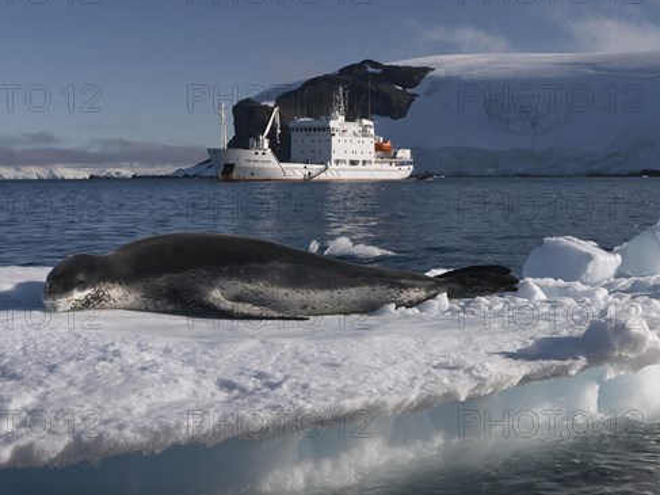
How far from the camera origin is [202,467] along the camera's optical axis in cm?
365

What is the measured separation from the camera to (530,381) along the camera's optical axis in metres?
4.54

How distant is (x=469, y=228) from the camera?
22083mm

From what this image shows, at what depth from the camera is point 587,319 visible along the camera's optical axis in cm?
571

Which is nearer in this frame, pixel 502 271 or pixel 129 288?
pixel 129 288

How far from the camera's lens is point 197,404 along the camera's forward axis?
145 inches

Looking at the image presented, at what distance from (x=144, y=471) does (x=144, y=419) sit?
26 centimetres

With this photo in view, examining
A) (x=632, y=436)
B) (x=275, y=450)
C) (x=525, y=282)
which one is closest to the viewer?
(x=275, y=450)

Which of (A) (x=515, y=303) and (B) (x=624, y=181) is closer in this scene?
(A) (x=515, y=303)

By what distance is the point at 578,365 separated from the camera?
4.59 metres

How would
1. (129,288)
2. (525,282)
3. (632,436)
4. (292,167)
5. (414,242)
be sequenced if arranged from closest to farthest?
1. (632,436)
2. (129,288)
3. (525,282)
4. (414,242)
5. (292,167)

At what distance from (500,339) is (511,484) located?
1.29 metres

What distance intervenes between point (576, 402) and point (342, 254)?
31.6 ft

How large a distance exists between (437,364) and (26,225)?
21442 mm

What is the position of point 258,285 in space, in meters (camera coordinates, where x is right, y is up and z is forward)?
(-0.56, -0.30, 6.07)

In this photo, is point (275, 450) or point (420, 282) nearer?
point (275, 450)

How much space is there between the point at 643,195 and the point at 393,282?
43.6 meters

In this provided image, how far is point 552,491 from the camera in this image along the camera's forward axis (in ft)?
12.5

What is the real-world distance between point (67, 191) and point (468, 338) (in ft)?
234

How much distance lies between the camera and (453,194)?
50.6m

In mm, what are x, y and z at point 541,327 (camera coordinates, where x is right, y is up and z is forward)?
(1470, -556, 5429)

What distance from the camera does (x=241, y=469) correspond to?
3.71 metres

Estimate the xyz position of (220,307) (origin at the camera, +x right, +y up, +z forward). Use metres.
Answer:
(-0.81, -0.44, 5.75)
